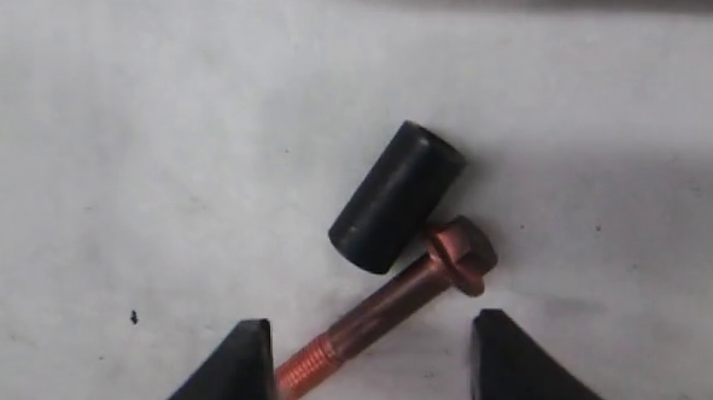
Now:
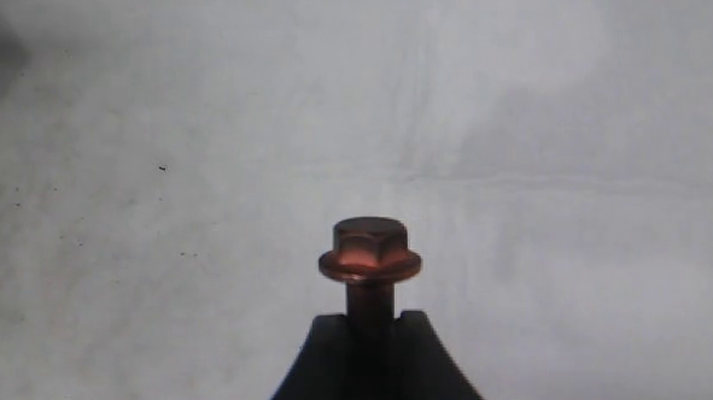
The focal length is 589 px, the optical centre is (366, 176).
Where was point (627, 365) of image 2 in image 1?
out of view
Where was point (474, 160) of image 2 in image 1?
out of view
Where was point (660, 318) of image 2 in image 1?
out of view
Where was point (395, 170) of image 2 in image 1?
out of view
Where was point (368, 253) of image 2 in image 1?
moved
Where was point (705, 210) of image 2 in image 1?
out of view
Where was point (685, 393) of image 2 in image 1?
out of view
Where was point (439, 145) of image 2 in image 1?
out of view
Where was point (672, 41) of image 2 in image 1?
out of view
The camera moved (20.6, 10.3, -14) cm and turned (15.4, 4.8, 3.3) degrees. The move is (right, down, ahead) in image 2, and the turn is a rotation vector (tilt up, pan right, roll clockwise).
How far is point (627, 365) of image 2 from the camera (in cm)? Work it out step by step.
Match in image 1: out of view, so can't triangulate
Depth by eye ≈ 24.7 cm
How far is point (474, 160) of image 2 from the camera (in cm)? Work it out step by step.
Match in image 1: out of view, so can't triangulate
Depth by eye ≈ 25.7 cm
